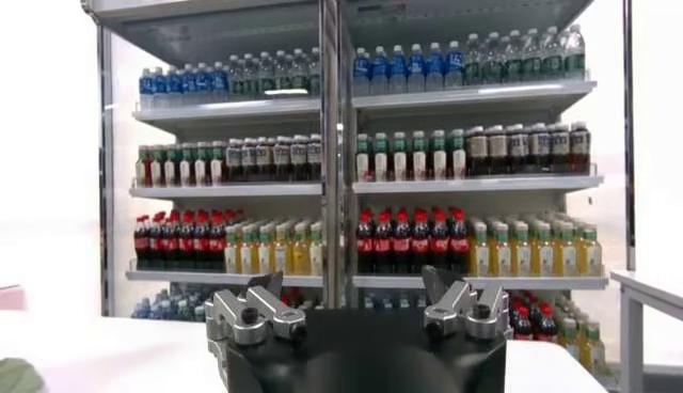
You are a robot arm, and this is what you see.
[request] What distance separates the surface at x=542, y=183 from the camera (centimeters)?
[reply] 123 centimeters.
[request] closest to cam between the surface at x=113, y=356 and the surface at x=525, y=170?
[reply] The surface at x=113, y=356, by the look of it.
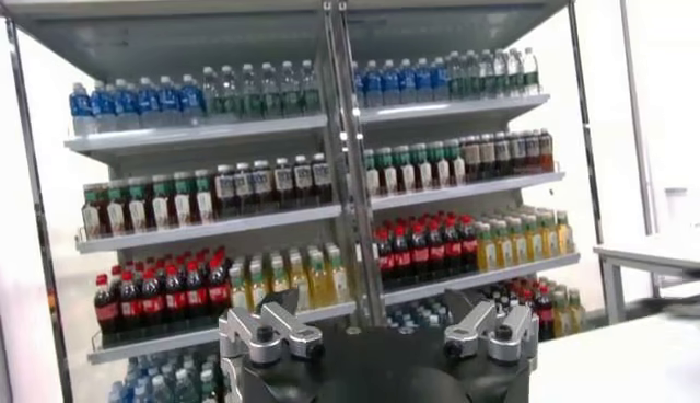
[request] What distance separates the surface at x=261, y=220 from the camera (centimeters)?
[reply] 125 centimeters.
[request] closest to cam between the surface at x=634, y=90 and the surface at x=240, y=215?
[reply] The surface at x=240, y=215, by the look of it.
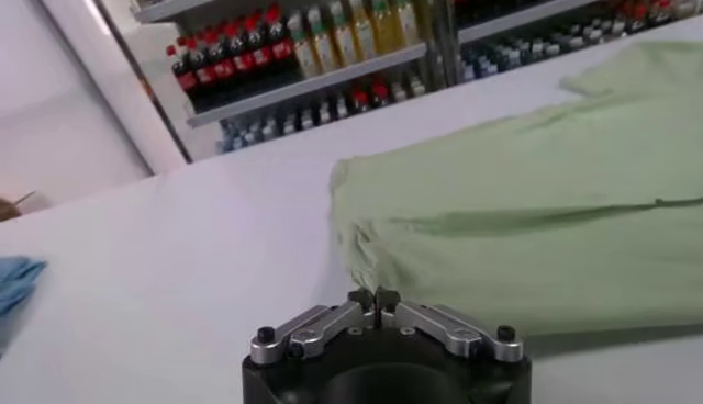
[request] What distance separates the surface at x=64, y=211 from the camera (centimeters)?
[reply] 66 centimeters.
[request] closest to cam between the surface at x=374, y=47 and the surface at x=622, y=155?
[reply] The surface at x=622, y=155, by the look of it.
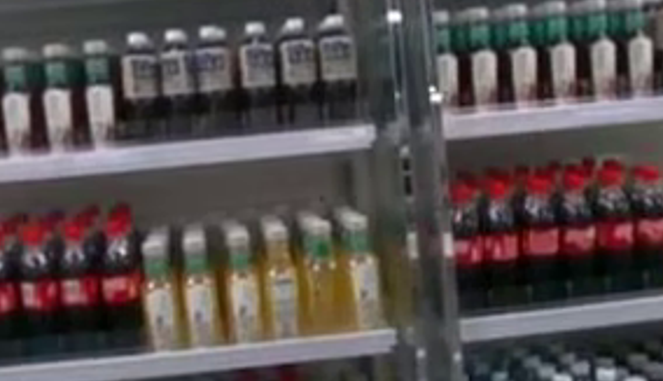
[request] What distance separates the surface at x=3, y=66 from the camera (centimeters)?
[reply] 129 centimeters.
